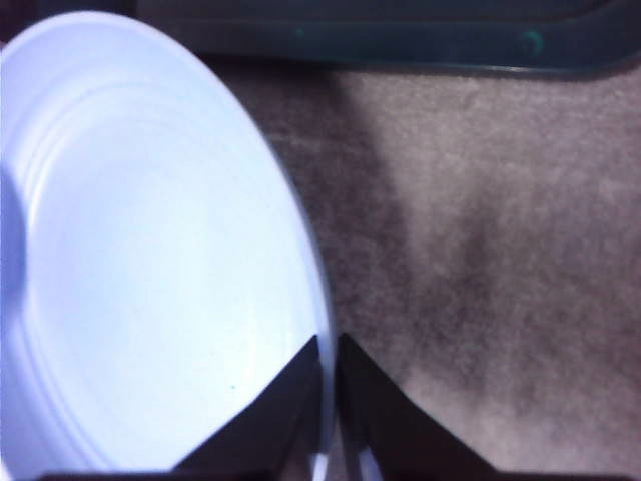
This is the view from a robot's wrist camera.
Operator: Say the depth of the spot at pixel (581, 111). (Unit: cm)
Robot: Maybe 9.8cm.
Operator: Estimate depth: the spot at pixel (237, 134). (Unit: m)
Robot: It's about 0.127m away.
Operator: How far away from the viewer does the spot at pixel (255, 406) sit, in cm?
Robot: Approximately 8.3cm.
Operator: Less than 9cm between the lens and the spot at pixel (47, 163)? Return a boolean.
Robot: false
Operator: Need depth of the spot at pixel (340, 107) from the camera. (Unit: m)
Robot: It's about 0.127m away.
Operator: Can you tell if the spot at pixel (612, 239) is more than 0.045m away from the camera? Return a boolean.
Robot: true
